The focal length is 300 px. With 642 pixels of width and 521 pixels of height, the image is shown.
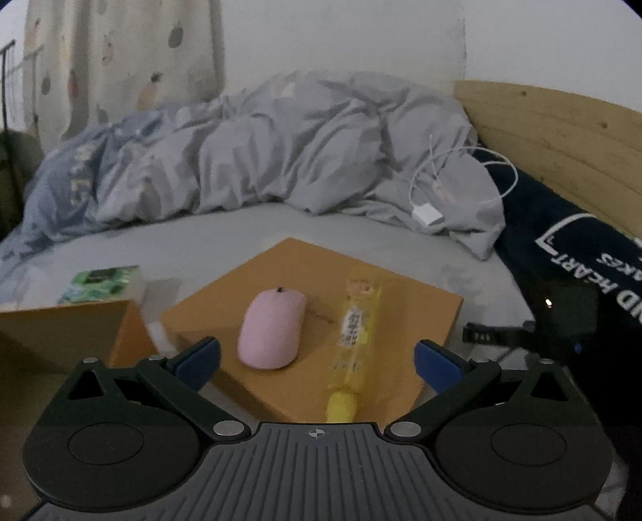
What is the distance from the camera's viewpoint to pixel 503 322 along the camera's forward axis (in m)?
0.39

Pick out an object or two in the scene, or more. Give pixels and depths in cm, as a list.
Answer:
- yellow tube (353,345): 25.9 cm
- pink mouse (273,329): 27.7 cm
- wooden headboard (562,132): 56.2 cm
- dark bag (582,257): 36.1 cm
- flat box lid (421,309): 34.1 cm
- green packet (100,283): 36.6 cm

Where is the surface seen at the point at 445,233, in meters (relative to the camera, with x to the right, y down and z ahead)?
(0.271, -0.080, 0.620)

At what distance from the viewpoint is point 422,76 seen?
39.73 inches

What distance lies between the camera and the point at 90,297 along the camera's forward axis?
338 millimetres

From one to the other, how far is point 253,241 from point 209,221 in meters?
0.16

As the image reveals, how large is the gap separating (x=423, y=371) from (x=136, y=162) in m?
0.83

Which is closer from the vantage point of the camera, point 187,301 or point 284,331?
point 284,331

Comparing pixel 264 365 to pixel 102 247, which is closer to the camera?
pixel 264 365

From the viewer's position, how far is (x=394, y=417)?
225 millimetres

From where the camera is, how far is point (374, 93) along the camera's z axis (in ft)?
2.64

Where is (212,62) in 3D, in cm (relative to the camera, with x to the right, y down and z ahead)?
(-41.8, -80.6, 91.6)

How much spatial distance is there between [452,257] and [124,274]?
56.8cm

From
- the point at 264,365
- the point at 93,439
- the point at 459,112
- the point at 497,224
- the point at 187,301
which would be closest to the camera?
the point at 93,439

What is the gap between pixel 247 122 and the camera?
750 mm

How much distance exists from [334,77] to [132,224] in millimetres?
725

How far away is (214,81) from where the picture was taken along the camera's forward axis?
957 mm

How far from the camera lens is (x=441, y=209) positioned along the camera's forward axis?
2.082ft
